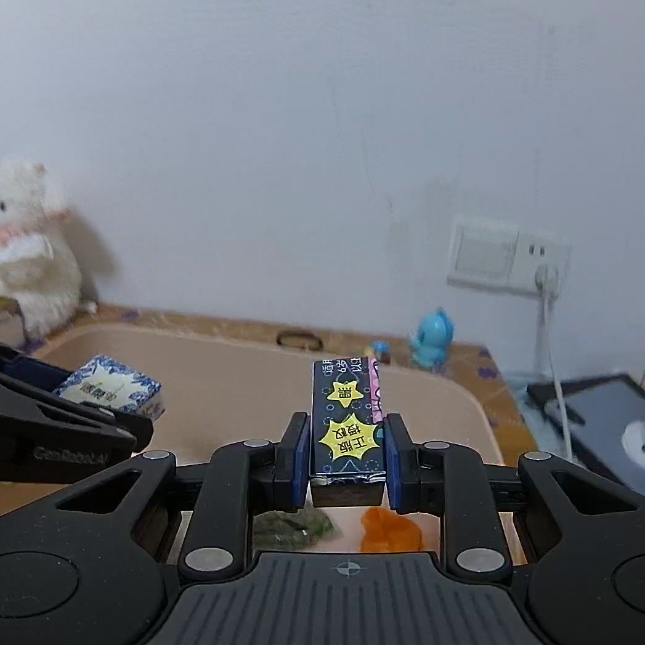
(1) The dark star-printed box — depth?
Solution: Estimated at 5 in.
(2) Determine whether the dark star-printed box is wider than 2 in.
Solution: Nope.
